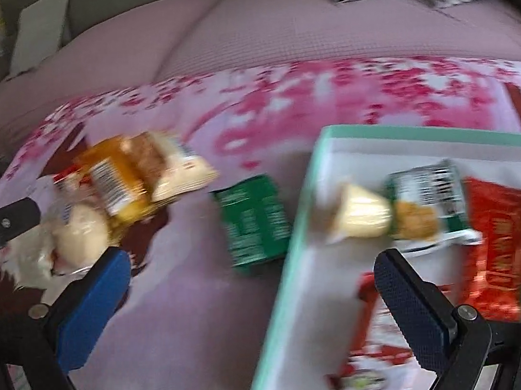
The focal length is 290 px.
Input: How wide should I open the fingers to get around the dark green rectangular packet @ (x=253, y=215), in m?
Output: 0.04
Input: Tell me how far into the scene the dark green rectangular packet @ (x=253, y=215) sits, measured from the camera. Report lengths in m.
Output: 0.20
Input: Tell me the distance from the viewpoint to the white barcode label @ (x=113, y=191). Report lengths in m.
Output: 0.23
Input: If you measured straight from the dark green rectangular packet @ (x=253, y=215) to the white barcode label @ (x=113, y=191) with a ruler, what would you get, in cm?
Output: 12
